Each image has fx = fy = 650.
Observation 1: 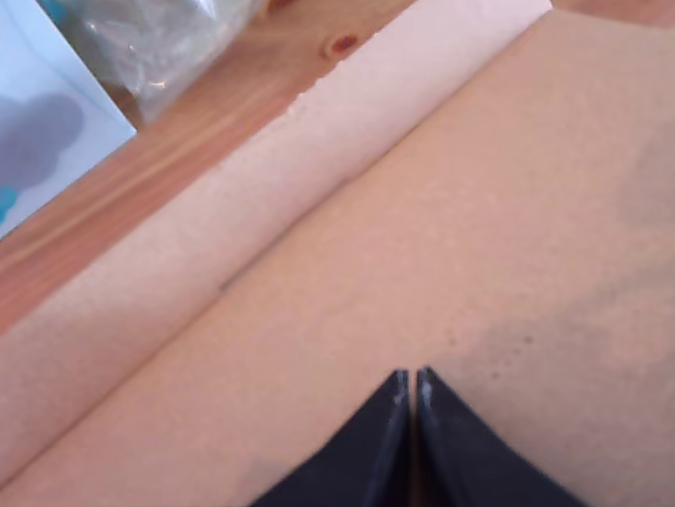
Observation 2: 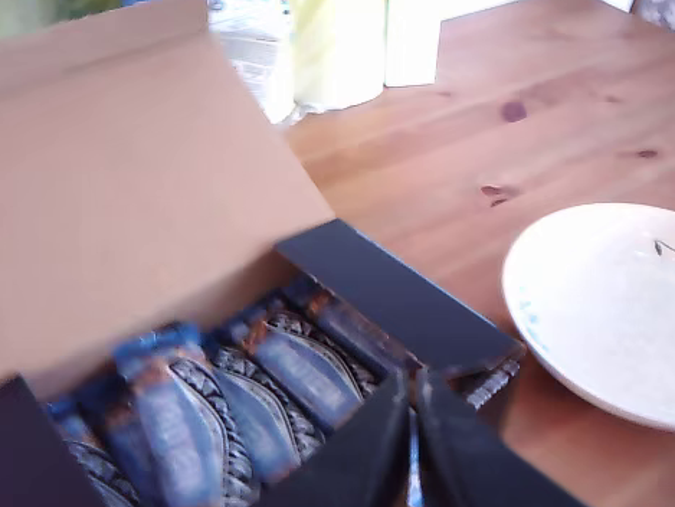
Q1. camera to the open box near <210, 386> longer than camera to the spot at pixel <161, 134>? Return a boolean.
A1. false

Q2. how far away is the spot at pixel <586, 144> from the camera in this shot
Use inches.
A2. Looks like 24 in.

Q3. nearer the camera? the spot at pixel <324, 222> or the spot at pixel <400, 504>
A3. Closer: the spot at pixel <400, 504>

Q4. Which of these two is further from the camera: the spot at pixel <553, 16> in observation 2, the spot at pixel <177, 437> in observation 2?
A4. That's the spot at pixel <553, 16> in observation 2.

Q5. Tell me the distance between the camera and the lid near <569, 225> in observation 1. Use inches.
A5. About 6 in.

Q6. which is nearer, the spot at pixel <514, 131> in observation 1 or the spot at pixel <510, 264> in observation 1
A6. the spot at pixel <510, 264> in observation 1

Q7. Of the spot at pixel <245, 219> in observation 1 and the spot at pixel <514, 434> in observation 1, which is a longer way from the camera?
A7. Looks like the spot at pixel <245, 219> in observation 1.

